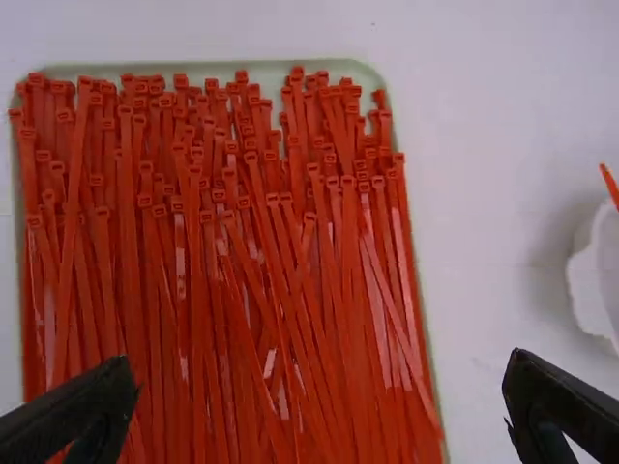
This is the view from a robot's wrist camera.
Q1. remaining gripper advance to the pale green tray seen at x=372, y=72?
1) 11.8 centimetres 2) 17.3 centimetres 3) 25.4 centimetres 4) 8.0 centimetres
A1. 3

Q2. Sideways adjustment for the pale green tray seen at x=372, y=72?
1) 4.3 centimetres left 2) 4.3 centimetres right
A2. 2

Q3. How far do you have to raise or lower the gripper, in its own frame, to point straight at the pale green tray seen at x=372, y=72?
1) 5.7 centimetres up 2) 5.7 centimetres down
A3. 1

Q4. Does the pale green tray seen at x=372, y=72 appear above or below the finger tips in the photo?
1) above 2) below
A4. 1

